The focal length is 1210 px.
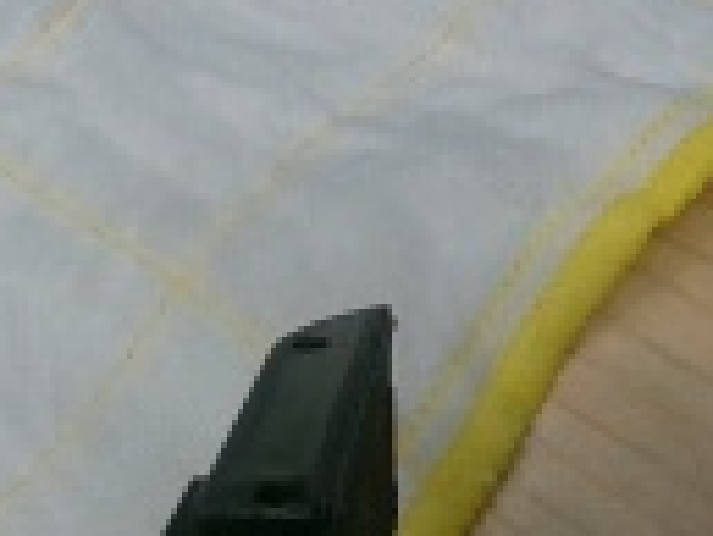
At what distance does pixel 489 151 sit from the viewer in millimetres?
165

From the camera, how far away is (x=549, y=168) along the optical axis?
6.38 inches

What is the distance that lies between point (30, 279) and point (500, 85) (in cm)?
6.8

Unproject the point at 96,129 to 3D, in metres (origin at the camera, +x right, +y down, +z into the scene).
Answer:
(-0.035, -0.019, 0.171)

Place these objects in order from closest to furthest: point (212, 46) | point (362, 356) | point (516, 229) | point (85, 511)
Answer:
point (362, 356) < point (85, 511) < point (516, 229) < point (212, 46)

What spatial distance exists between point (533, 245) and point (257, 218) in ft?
0.118

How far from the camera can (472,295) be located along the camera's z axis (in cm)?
15.1

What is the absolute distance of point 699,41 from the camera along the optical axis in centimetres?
17.5

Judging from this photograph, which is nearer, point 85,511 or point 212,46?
point 85,511

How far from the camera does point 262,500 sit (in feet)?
0.242

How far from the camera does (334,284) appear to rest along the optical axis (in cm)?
15.2

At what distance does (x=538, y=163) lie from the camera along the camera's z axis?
0.535 ft

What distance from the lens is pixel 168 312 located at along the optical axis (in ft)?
0.497

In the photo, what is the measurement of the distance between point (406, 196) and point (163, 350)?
0.125 feet

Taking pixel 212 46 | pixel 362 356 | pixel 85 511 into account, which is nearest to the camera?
pixel 362 356

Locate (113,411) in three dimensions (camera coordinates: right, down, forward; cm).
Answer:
(-2.8, 1.7, 14.4)

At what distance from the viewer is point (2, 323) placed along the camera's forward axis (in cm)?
15.3

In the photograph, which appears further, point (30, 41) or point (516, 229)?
point (30, 41)

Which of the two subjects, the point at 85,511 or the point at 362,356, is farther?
the point at 85,511

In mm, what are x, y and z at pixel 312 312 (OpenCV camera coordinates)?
(-5, 6, 150)

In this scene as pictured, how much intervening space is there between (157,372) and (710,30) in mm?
95

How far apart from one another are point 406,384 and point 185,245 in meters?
0.035

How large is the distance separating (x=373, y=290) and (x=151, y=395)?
30 mm
